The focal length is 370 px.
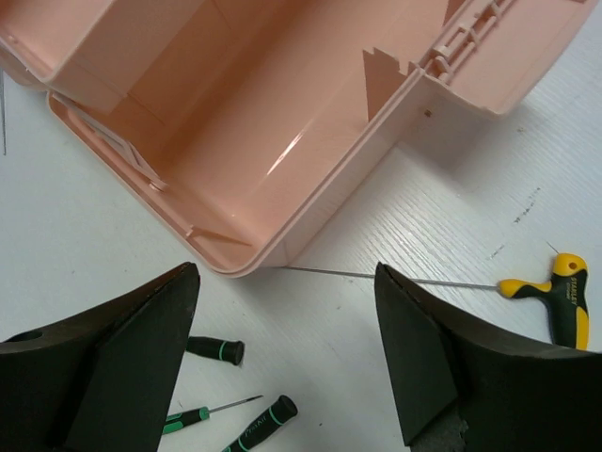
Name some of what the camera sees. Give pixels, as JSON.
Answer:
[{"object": "toolbox", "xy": [343, 193]}]

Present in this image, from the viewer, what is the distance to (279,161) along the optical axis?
0.335m

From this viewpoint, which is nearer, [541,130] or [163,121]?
[541,130]

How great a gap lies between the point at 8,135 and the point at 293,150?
347mm

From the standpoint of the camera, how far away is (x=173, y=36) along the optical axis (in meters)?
0.233

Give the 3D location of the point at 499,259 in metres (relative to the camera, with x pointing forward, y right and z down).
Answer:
(0.278, 0.151, 0.021)

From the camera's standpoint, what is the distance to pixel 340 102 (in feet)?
1.093

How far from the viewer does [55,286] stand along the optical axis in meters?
0.365

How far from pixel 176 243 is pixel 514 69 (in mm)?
294

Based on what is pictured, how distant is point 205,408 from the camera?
0.303 meters

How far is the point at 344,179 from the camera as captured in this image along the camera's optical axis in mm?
238

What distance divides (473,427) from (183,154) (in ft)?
1.129

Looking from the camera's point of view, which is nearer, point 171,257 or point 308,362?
point 308,362

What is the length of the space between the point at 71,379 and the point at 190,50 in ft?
1.076

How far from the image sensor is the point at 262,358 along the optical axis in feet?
0.996

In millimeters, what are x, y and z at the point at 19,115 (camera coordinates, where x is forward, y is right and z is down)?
(425, -329, -136)

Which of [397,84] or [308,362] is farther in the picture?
[308,362]

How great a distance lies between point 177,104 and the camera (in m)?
0.355
